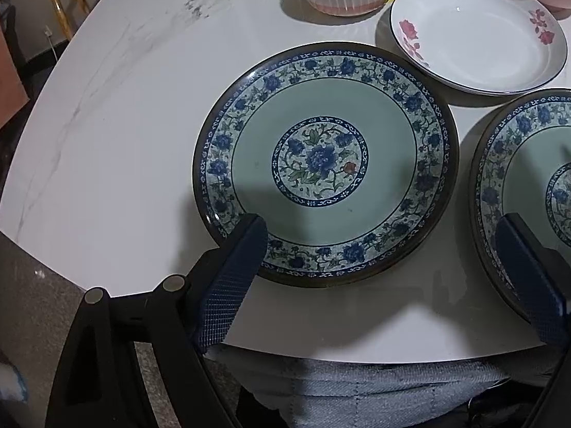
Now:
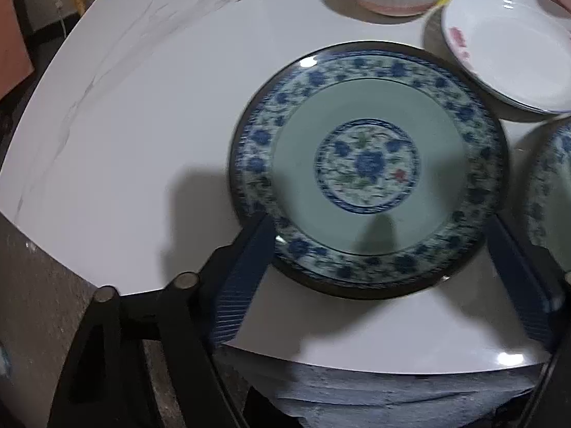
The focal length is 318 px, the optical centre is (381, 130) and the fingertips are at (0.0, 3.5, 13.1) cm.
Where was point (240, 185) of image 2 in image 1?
[204, 186]
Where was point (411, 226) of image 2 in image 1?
[360, 216]
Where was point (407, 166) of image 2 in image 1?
[357, 158]
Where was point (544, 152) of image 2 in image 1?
[498, 135]
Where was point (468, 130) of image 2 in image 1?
[416, 119]
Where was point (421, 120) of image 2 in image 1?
[370, 113]
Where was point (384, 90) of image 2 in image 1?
[335, 88]
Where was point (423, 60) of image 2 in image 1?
[371, 55]
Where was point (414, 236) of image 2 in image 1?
[364, 226]
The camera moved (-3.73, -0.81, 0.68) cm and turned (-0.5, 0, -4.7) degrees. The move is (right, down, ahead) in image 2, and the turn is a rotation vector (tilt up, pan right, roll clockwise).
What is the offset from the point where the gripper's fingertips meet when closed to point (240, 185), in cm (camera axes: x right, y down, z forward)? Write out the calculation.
In image 1: (204, 186)
Lens distortion: too large to triangulate
Estimated depth ≈ 19.6 cm
Right of the camera ≈ -9.5 cm
Down from the camera ≈ 3.7 cm
From the fingertips = (right, down, depth) − fingertips = (-9.5, 3.7, 19.6) − (0.0, 3.5, 13.1) = (-9.5, 0.2, 6.5) cm
Would closing now pinch that exact spot? no
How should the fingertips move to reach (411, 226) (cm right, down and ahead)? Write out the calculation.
In image 1: (360, 216)
Lens distortion: small
Corrected for the turn = (360, 216) rotated by (0.5, 0, 4.7) degrees = (353, 211)
Disparity in x = 353 − 411 = -58 px
Pixels from centre = 353 − 381 = -28 px
Depth = (focal length × move right − pixels from centre × move ahead) / disparity = (318 × (-3.73) − (-28) × 0.68) / (-58) = (-1186.14 − (-19.04)) / (-58) = -1167.1 / (-58) = 20.1 cm
Right of the camera ≈ 2.0 cm
Down from the camera ≈ 6.3 cm
From the fingertips = (right, down, depth) − fingertips = (2.0, 6.3, 20.1) − (0.0, 3.5, 13.1) = (2.0, 2.8, 7.0) cm
Would closing now pinch that exact spot? no
